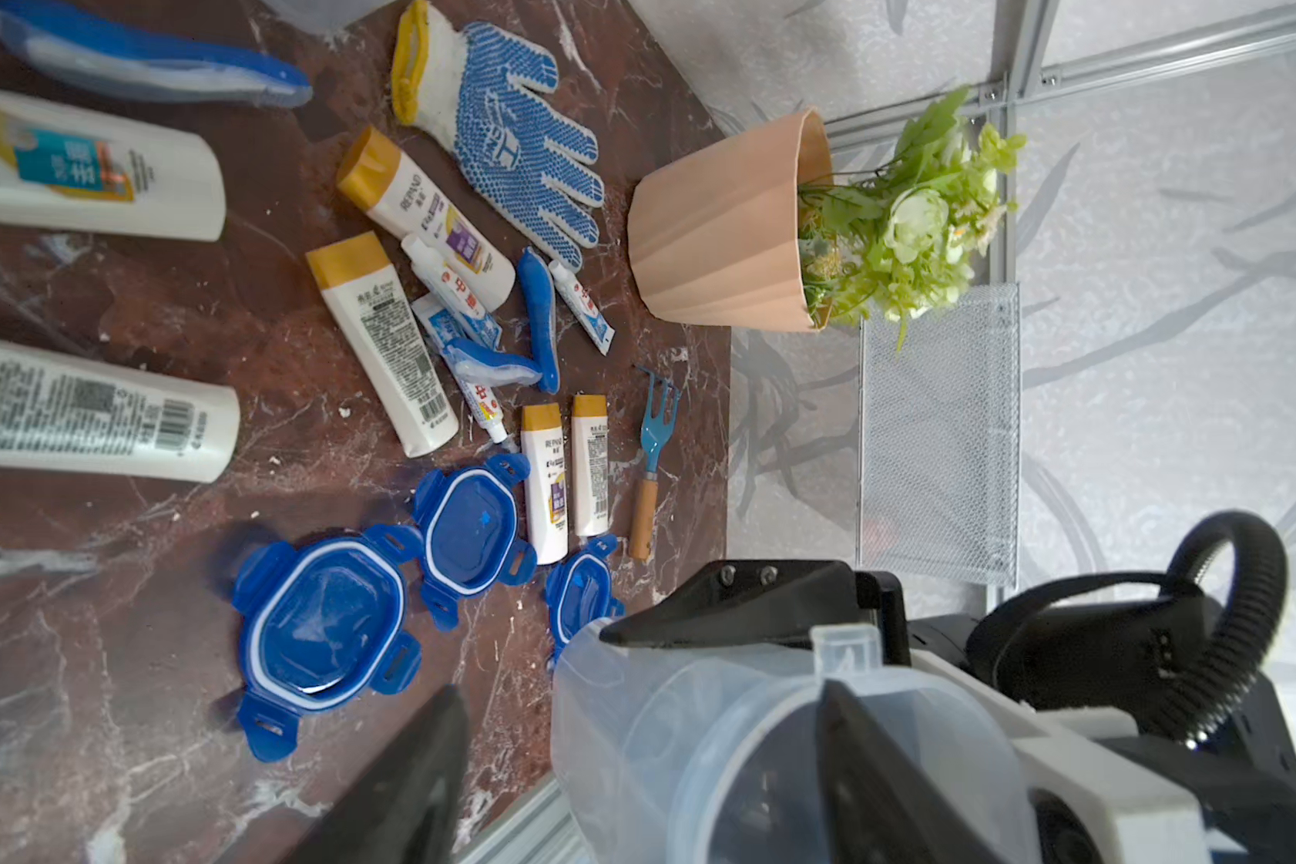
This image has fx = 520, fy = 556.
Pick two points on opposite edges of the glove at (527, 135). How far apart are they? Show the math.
True size ≈ 21.1 cm
Edge pixels: (400, 18), (601, 203)
Size in the image = sqrt((601 - 400)^2 + (203 - 18)^2) = 273 px
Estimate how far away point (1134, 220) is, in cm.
65.8
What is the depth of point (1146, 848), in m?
0.093
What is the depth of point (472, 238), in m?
0.336
